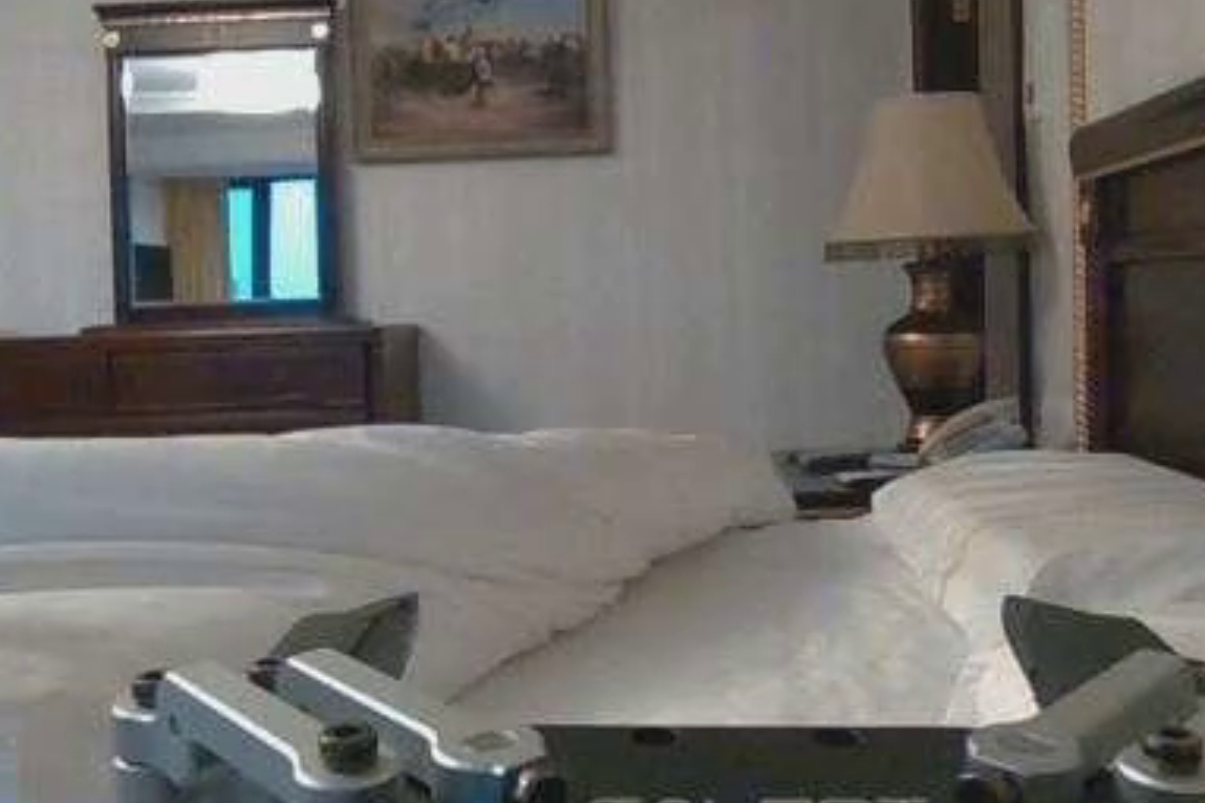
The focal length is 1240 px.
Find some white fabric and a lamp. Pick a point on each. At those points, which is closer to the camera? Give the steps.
White fabric: pixel (1080, 530), depth ≈ 125.0 cm
Lamp: pixel (932, 199), depth ≈ 235.1 cm
Depths: 125.0 < 235.1
Closer to the camera: white fabric
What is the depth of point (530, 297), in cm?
380.3
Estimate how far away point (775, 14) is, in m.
3.77
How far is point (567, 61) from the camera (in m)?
3.78
